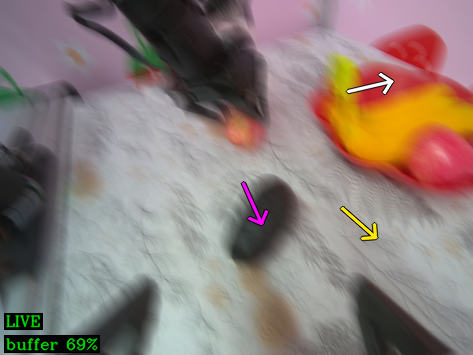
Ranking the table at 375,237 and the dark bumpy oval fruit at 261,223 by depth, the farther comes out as the table.
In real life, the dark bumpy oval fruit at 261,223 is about 3.4 inches long.
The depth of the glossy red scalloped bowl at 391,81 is 13.9 inches.
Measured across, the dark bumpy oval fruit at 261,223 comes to 1.9 inches.
